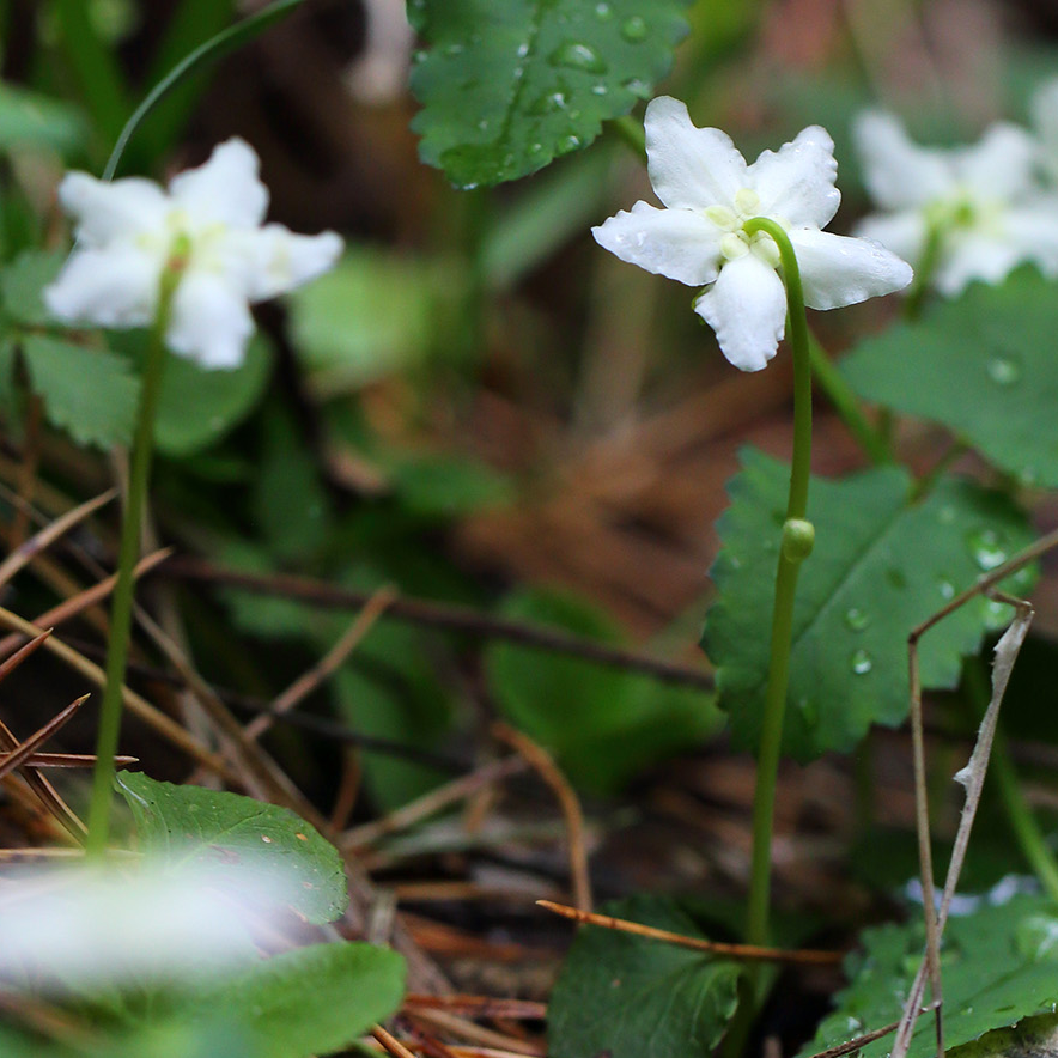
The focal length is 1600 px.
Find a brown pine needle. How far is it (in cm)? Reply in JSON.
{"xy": [694, 943], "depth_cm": 10.5}
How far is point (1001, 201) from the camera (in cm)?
14.0
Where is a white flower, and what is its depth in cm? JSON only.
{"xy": [117, 924], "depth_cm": 8.1}
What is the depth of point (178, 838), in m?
0.090
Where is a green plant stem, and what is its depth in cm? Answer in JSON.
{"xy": [782, 591], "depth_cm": 9.5}
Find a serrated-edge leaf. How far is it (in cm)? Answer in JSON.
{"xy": [238, 840], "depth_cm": 9.1}
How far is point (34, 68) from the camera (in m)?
0.146
